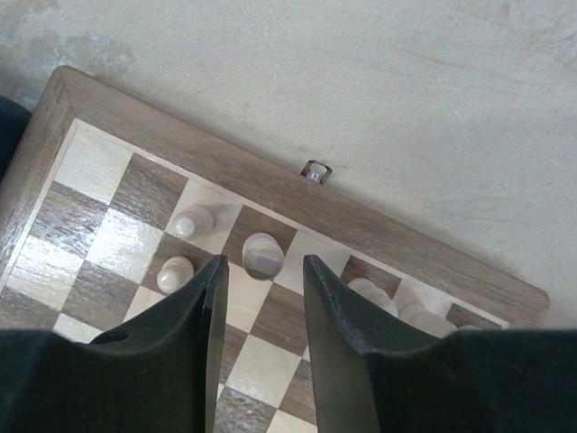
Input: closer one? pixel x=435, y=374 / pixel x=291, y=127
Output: Pixel x=435, y=374
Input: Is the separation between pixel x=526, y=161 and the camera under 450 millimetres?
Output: Yes
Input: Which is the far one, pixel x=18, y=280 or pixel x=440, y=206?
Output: Pixel x=440, y=206
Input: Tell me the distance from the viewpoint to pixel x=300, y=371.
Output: 204 millimetres
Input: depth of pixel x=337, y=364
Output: 77 millimetres
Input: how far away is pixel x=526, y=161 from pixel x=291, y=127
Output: 142 millimetres
